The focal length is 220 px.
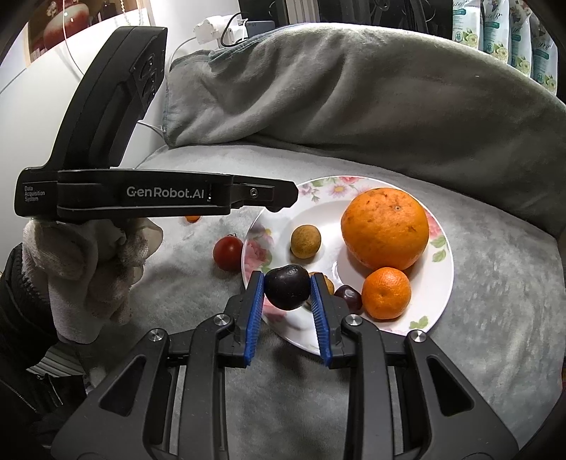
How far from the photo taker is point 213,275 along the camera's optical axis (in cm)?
20.0

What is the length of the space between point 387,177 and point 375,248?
0.156 meters

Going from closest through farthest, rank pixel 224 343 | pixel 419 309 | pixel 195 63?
1. pixel 224 343
2. pixel 419 309
3. pixel 195 63

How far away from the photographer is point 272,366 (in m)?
0.134

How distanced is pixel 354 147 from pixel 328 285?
21.2cm

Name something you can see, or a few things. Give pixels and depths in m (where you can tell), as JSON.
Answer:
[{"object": "grey cushion", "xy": [354, 92], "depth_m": 0.218}, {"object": "dark grape", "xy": [348, 297]}, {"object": "dark plum", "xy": [287, 287], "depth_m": 0.113}, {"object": "red tomato", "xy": [228, 253], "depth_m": 0.189}, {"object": "small mandarin", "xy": [386, 293], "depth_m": 0.126}, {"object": "yellow-brown fruit", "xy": [305, 242], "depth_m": 0.183}]

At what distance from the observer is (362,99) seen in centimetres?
22.1

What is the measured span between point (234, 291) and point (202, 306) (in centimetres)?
3.3

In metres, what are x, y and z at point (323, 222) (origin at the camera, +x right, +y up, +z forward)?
(0.039, 0.001, 0.216)

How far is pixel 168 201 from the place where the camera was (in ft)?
0.247

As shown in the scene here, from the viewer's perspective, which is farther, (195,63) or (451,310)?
(195,63)

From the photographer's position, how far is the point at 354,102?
0.228m

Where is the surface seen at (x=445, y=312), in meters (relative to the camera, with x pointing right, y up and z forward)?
(0.136, -0.075, 0.135)

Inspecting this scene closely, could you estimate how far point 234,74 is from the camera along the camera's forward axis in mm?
275

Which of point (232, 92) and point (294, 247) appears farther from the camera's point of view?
point (232, 92)

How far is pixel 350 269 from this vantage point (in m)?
0.182

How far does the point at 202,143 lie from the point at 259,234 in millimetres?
310

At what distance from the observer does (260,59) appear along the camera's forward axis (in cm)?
25.1
